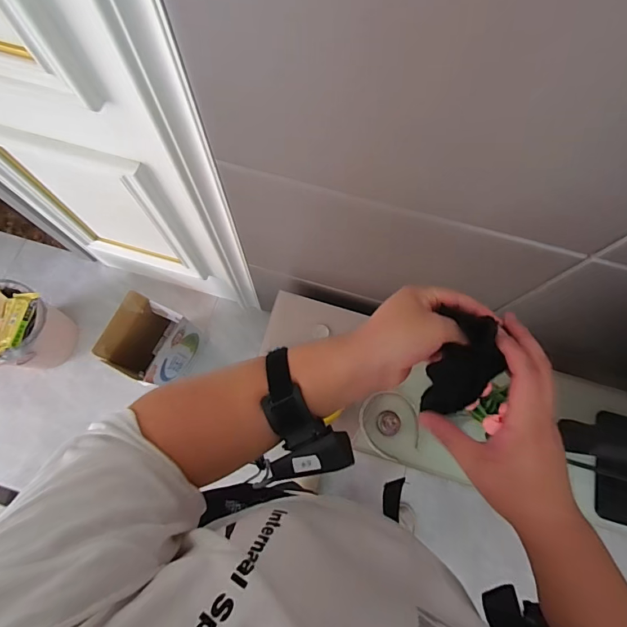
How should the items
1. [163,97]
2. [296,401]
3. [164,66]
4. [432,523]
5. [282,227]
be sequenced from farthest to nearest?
1. [432,523]
2. [282,227]
3. [163,97]
4. [164,66]
5. [296,401]

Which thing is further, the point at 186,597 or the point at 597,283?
the point at 597,283

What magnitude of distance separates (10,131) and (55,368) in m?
0.92

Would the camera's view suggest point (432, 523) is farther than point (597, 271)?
Yes

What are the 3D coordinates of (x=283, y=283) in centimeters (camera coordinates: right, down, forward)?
(-8.5, -9.0, 115.4)

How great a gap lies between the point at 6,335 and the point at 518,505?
133.4 cm

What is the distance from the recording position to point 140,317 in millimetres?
1174

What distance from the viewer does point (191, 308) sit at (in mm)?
1488

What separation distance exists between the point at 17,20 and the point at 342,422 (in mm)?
909

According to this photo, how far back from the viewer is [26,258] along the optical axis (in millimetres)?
1521

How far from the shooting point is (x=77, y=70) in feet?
1.62

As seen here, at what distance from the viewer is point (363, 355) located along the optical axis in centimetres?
34.9

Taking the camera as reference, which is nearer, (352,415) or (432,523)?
(352,415)

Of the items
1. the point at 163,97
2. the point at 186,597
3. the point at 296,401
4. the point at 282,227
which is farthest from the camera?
the point at 282,227

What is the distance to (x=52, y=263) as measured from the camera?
153.4 centimetres

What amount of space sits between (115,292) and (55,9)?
1.25 meters

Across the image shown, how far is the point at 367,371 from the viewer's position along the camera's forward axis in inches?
13.75

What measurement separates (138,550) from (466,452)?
262 millimetres

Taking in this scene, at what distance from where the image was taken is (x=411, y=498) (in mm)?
1423

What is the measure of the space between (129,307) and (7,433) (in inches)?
29.04

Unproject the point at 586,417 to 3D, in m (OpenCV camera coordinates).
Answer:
(0.676, 0.250, 1.056)

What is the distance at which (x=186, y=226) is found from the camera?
0.94m

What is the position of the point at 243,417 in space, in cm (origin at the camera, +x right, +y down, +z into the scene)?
(-5.8, 8.4, 35.3)
